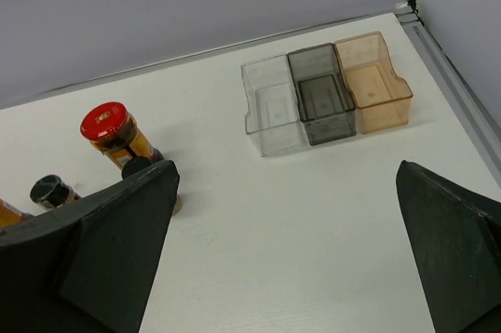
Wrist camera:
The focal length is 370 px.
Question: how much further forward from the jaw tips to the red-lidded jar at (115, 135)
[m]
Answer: Close to 0.217 m.

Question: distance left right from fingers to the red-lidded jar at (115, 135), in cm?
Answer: 22.6 cm left, more or less.

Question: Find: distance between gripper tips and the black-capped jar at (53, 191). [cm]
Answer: Around 44.4 cm to the black-capped jar at (53, 191).

